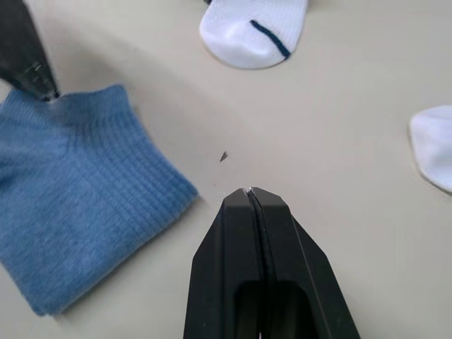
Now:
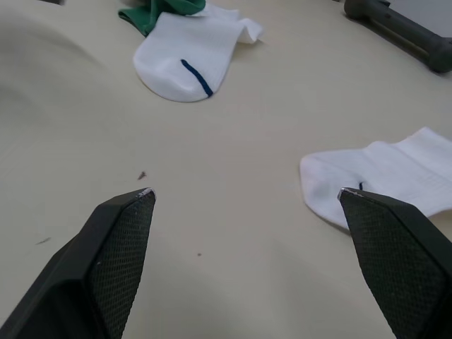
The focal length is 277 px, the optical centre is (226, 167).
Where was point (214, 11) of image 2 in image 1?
out of view
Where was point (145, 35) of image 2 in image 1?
[207, 2]
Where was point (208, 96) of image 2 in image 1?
[286, 57]
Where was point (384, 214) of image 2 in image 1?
on the gripper
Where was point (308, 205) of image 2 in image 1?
[426, 176]
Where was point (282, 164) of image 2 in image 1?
[385, 128]
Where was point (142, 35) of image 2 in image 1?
[204, 2]
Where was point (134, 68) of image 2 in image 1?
[201, 40]
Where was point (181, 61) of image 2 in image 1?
[251, 22]
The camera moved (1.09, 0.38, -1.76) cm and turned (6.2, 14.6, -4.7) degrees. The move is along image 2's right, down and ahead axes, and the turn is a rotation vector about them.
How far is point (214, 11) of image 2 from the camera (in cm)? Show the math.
In image 1: out of view, so can't triangulate
Estimated depth: about 32.4 cm
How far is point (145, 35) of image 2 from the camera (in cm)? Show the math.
In image 1: (207, 2)
Lens distortion: small
Corrected for the turn = (207, 2) rotated by (-6.2, -14.6, 4.7) degrees = (149, 30)
Parallax in y = 30 - 35 = -5 px, too small to triangulate
Estimated depth: about 26.3 cm
